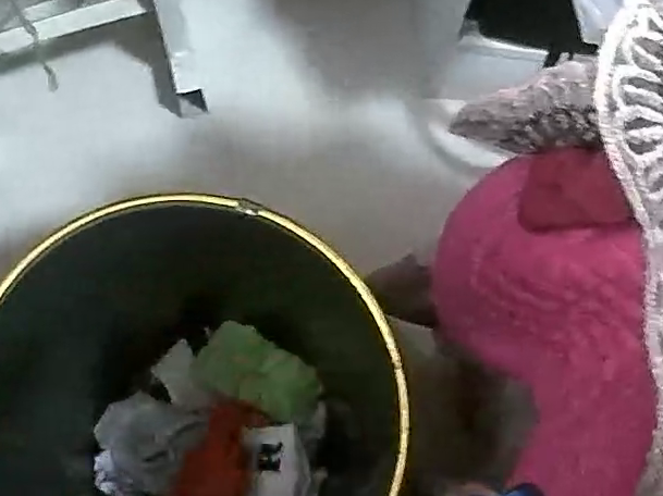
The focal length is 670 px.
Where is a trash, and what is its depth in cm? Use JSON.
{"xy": [237, 362], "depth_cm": 50.6}
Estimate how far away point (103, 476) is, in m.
0.50
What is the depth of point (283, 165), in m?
0.62
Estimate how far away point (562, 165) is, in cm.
22.2
